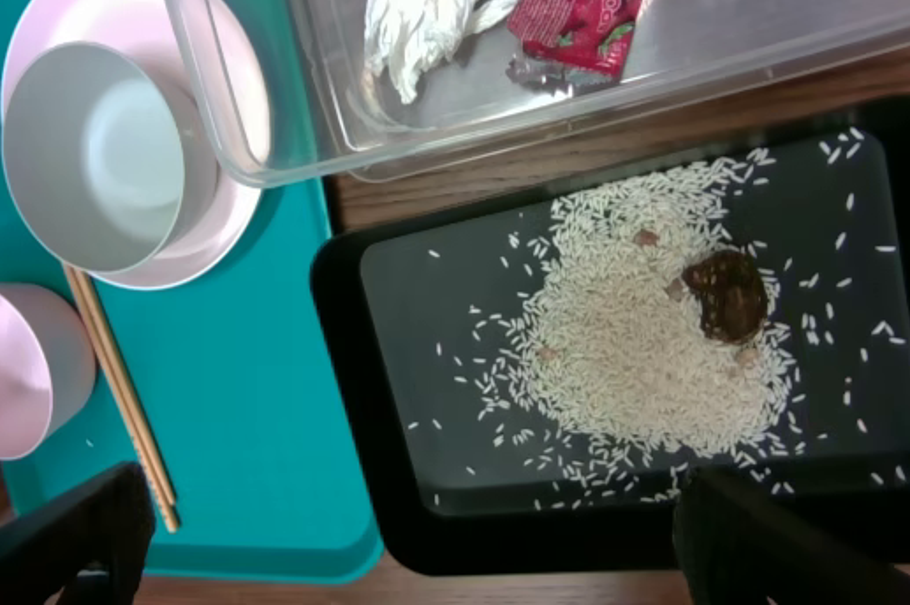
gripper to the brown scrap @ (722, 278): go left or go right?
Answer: right
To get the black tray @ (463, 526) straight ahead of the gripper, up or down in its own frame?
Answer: down
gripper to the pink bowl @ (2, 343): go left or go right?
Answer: left
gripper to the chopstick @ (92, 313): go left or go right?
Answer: left
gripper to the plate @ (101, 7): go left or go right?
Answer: left
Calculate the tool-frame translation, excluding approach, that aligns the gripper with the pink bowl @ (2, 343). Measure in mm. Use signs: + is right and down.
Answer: [-296, 136]
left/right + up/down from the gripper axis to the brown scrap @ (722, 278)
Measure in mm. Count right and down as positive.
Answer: [135, 29]
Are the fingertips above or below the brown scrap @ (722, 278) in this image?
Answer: below
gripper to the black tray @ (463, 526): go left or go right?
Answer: right
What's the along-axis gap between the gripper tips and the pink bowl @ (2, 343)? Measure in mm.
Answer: 279
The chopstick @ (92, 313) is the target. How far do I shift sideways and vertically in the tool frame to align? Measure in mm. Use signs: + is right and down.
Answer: [-214, 103]
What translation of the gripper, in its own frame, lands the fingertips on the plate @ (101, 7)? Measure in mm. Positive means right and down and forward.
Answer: [-180, -82, 289]
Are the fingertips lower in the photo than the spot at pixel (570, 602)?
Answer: no
